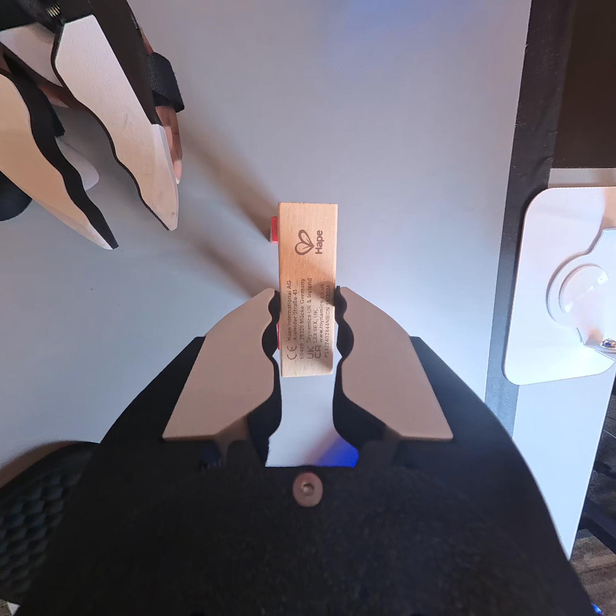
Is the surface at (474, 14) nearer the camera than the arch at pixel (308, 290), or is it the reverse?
Should be the arch at pixel (308, 290).
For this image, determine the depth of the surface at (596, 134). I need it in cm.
I'd say 26.8 cm.
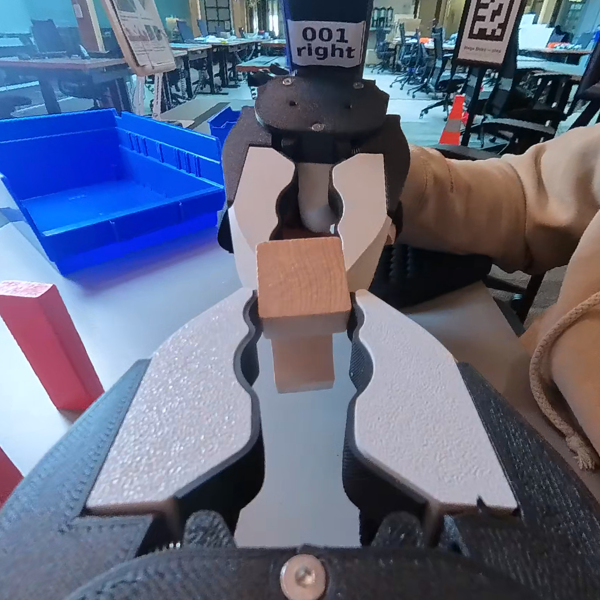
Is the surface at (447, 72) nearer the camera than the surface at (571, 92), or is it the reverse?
Should be the surface at (571, 92).
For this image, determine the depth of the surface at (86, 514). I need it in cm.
I'd say 6.0 cm.
